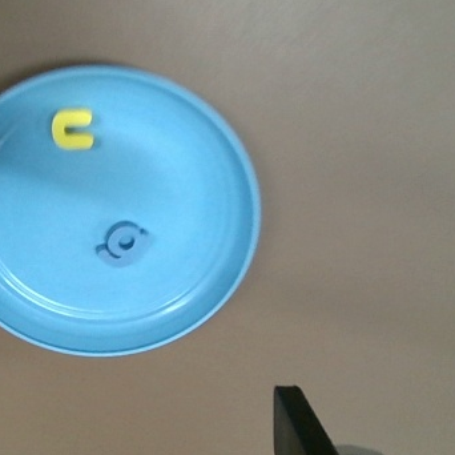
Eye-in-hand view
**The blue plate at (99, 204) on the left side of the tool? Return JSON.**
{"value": true}

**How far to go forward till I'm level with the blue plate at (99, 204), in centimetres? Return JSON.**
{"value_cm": 17.6}

